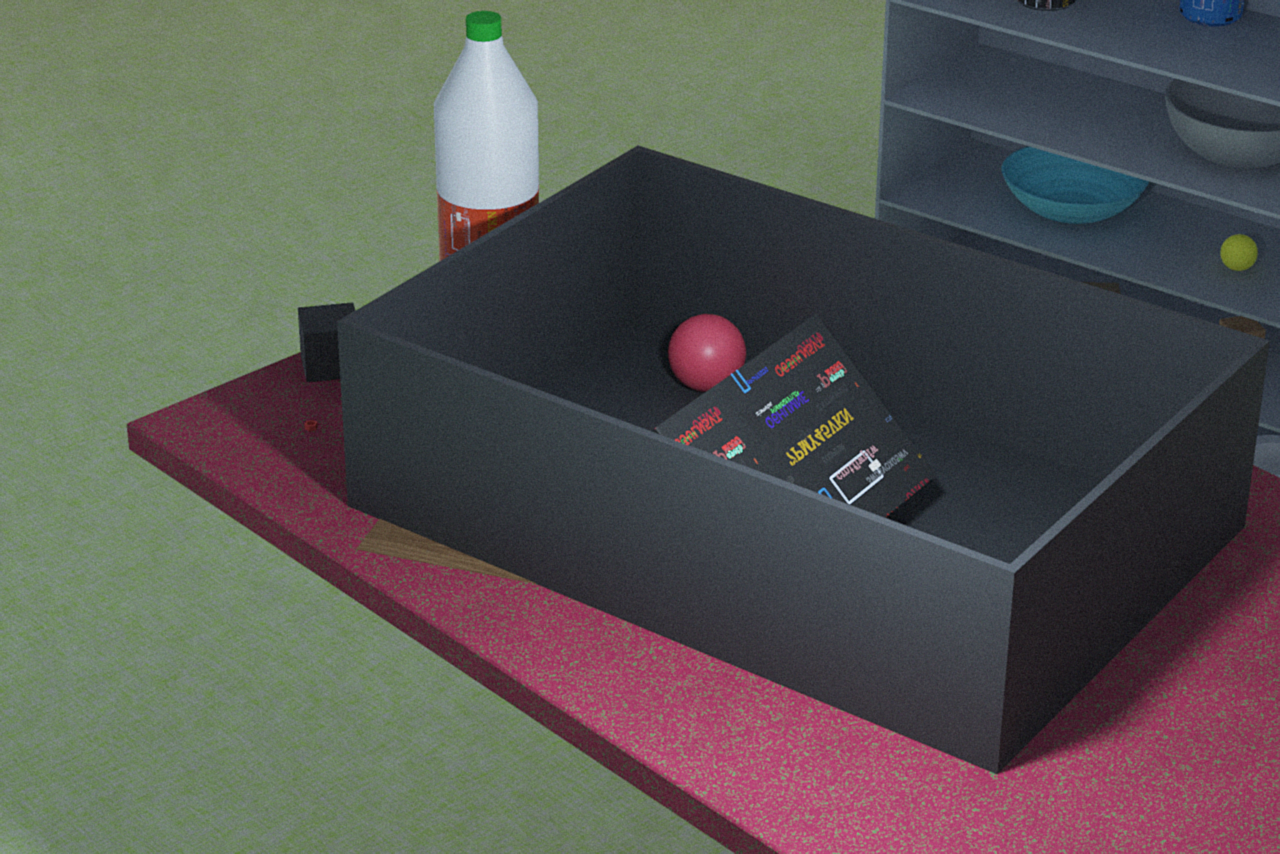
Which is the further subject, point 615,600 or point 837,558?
point 615,600

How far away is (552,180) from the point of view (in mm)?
4213

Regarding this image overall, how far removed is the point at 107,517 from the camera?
3.411m

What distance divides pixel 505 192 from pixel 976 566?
659mm

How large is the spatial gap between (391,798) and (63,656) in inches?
18.02

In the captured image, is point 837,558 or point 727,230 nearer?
point 837,558

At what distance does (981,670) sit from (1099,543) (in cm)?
13.8

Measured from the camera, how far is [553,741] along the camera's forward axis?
3.034m

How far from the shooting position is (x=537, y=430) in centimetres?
213.6

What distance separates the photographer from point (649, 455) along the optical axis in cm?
207.7

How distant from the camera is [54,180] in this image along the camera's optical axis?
165.58 inches

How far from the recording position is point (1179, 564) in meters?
2.184

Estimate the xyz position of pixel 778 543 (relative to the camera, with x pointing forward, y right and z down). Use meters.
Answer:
(2.037, 0.099, 0.083)

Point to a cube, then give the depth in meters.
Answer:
[321,340], 2.459 meters

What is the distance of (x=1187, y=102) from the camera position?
11.084ft

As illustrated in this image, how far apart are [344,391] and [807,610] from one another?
0.436 meters

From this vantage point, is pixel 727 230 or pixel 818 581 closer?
pixel 818 581

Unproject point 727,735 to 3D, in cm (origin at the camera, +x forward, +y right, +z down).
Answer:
(204.3, 6.3, 22.1)
